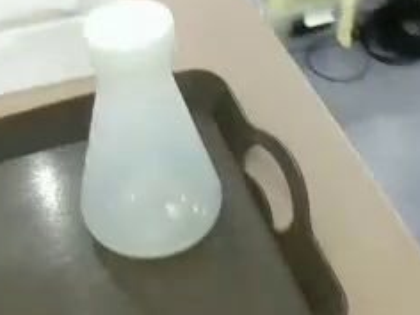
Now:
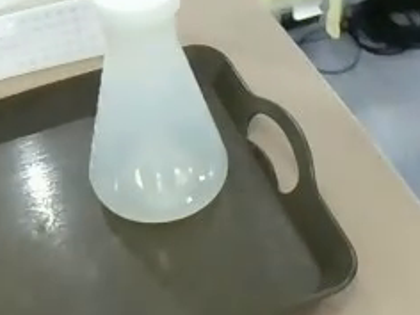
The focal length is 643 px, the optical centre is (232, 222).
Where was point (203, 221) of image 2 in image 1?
[194, 257]
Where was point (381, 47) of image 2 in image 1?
[392, 56]
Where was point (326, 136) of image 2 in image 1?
[325, 170]
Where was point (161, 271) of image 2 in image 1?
[149, 308]
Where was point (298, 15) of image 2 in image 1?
[309, 21]
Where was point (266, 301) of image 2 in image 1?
out of view
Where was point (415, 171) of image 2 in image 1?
out of view
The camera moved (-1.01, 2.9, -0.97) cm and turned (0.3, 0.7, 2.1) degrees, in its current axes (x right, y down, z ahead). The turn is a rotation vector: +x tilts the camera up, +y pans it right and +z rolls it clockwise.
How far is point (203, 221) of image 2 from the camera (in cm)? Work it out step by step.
Same point in image 1: (194, 257)
Lens distortion: small
With the camera's turn undone = (194, 257) rotated by (-0.3, -0.7, -2.1) degrees = (187, 262)
Shift in y = 262 - 221 = 41 px
Pixels from centre = 262 - 222 = 40 px
Depth = (focal length * move down - pixels from centre * move ahead) / shift = (643 * 2.9 - 40 * (-0.97)) / 41 = (1864.7 - (-38.8)) / 41 = 1903.5 / 41 = 46.4 cm
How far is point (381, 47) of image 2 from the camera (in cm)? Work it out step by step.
Same point in image 1: (392, 56)
Lens distortion: too large to triangulate
Depth ≈ 204.3 cm
